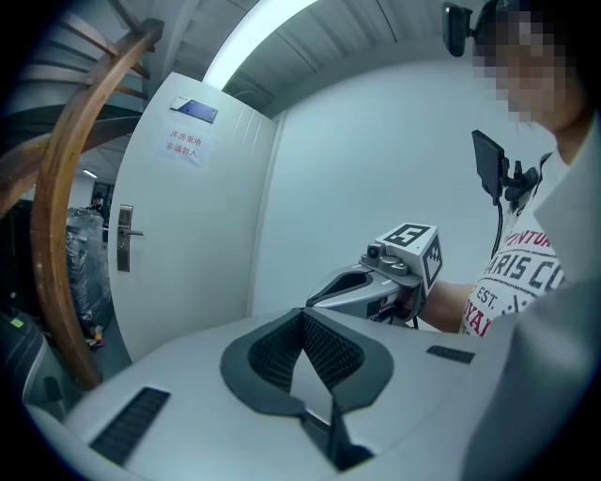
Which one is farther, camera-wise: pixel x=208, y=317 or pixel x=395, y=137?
Pixel x=208, y=317

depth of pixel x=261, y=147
Roughly 0.944 meters

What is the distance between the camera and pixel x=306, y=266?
Roughly 0.764 meters

